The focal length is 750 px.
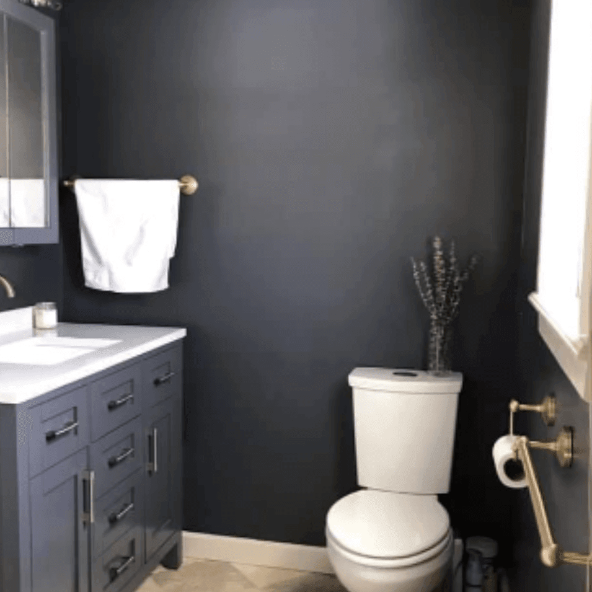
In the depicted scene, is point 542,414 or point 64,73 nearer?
point 542,414

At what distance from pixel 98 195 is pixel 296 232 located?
712mm

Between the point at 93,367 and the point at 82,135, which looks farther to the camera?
the point at 82,135

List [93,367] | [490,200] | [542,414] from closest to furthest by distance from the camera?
1. [542,414]
2. [93,367]
3. [490,200]

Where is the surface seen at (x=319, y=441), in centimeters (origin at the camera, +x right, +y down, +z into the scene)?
(9, 52, 271)

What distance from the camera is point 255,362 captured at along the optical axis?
275cm

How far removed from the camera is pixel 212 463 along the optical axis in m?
2.81

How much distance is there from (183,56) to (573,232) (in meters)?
1.66

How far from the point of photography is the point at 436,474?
7.92 ft

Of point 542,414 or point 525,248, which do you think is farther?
point 525,248

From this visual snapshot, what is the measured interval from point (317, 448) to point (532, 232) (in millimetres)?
1101

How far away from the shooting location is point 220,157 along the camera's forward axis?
107 inches

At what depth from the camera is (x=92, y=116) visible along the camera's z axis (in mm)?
2832

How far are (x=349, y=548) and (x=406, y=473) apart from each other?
0.50 m

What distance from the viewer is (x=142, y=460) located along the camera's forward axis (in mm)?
2419

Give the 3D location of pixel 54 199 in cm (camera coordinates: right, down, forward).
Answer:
(-82, -33, 256)

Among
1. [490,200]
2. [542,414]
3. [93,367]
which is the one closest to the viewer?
[542,414]

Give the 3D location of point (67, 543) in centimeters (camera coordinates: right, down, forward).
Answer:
(-60, 65, 197)

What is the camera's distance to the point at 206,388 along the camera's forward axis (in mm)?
2792

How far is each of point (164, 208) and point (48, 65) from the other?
59cm

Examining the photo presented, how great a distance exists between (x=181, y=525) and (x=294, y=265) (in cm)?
106

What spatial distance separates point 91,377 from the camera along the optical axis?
206 centimetres

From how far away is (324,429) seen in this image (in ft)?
8.86
